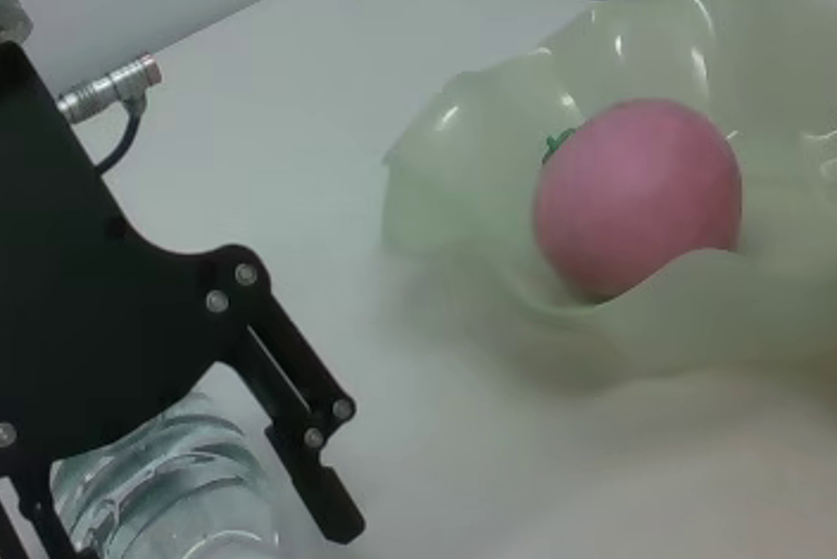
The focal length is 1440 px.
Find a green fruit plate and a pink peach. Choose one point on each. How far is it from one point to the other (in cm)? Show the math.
Green fruit plate: at (481, 146), depth ≈ 52.2 cm
Pink peach: at (636, 196), depth ≈ 43.8 cm
Difference across the image ≈ 4.1 cm
Depth difference = 52.2 − 43.8 = 8.4 cm
Straight-line distance = √(difference across the image² + depth difference²) = √(4.1² + 8.4²) = 9.3 cm
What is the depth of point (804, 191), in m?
0.493
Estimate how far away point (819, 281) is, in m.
0.378
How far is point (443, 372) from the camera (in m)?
0.470
